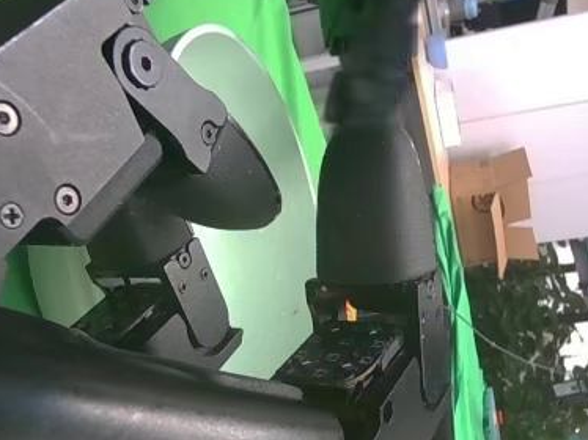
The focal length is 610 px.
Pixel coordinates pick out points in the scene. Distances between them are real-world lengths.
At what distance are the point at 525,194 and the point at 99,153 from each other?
7.783 ft

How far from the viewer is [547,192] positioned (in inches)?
95.55

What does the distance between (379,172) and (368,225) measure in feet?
0.033

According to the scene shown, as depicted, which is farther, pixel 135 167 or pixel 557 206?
pixel 557 206

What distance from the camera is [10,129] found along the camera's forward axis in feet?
0.227

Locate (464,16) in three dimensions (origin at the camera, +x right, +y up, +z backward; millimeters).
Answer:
(675, 801, -2440)

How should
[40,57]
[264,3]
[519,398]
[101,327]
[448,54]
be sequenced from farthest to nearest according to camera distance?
[519,398] > [448,54] > [264,3] > [101,327] > [40,57]

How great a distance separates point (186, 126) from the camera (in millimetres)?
92

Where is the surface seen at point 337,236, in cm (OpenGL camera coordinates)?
(0.8, -0.3, -11.4)

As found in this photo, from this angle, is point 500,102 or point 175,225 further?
point 500,102

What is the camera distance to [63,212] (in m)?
0.074

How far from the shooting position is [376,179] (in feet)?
0.366

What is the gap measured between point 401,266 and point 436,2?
238.1cm

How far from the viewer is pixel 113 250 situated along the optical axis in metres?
0.121

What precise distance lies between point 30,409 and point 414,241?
7.4cm

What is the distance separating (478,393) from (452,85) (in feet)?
3.905

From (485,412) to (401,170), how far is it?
1549 mm

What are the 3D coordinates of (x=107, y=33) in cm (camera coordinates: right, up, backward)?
(-2.3, 2.3, -8.1)

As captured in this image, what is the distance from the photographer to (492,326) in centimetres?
347.2

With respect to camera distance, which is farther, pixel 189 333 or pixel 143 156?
pixel 189 333

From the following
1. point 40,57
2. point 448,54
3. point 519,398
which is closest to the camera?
point 40,57

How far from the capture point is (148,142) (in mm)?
86

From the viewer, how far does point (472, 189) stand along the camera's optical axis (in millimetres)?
2214
